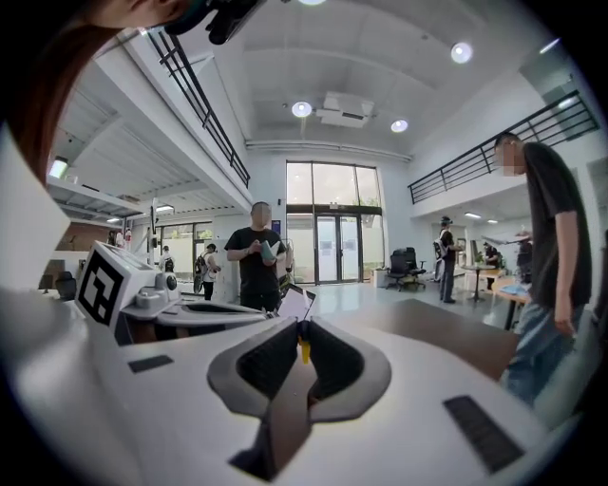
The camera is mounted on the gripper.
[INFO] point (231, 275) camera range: 3.5 m
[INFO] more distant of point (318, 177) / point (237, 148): point (318, 177)
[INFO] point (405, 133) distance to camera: 3.7 m
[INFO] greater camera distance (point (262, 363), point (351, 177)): point (351, 177)
